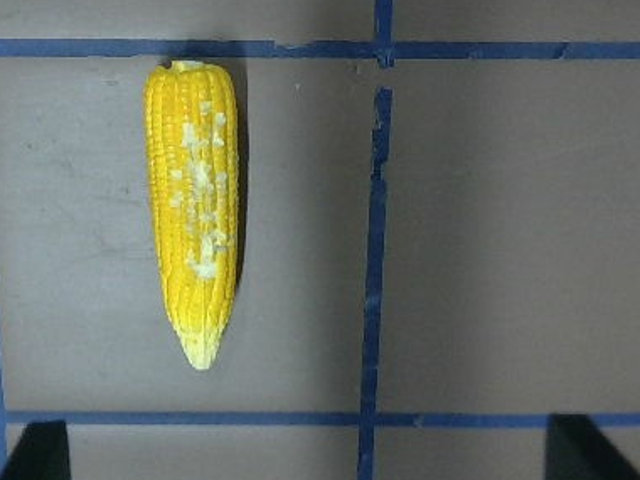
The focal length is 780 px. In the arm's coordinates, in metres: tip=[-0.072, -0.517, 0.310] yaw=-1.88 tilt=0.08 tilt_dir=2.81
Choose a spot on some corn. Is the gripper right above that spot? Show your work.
Corn: pixel (189, 98)
Going straight down, the gripper lands at: (265, 154)
Error right in the picture ~ -0.040 m
Error up in the picture ~ 0.041 m
Picture right, in the arm's axes = (cos(yaw), sin(yaw)) = (cos(-1.88), sin(-1.88)) = (-0.304, -0.953)
Picture up, in the arm's axes = (-sin(yaw), cos(yaw)) = (0.953, -0.304)
Move = error right * picture right + error up * picture up = -0.040 * (-0.304, -0.953) + 0.041 * (0.953, -0.304) = (0.051, 0.026) m
Goal = tip + move = (-0.072, -0.517) + (0.051, 0.026) = (-0.021, -0.491) m
Distance to move = sqrt(0.051**2 + 0.026**2) = 0.057 m
Lined up (within 0.02 m)? 0.057 >= 0.02, so no
